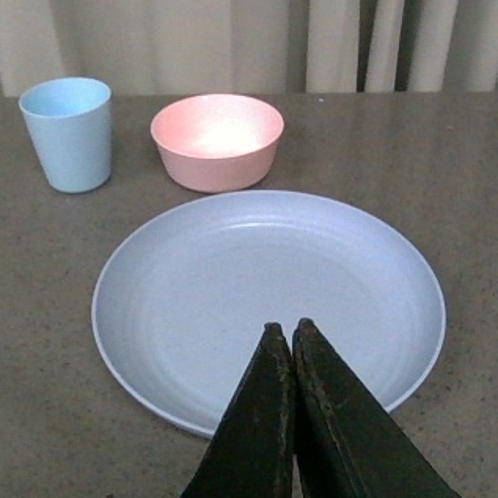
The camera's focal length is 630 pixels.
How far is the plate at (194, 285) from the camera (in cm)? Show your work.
Physical size: about 21.8 cm
Opposite edges: (95, 332), (437, 284)
Apparent size = sqrt((437 - 95)^2 + (332 - 284)^2) = 345 px
Distance = focal length * physical size / apparent size = 630 * 21.8 / 345 = 39.8 cm
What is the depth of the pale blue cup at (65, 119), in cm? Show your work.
Physical size: about 10.2 cm
Opposite edges: (65, 79), (65, 192)
Apparent size = 192 - 79 = 113 px
Distance = focal length * physical size / apparent size = 630 * 10.2 / 113 = 56.9 cm
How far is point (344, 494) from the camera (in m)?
0.069
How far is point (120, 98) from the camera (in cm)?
70.8
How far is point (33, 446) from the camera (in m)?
0.342
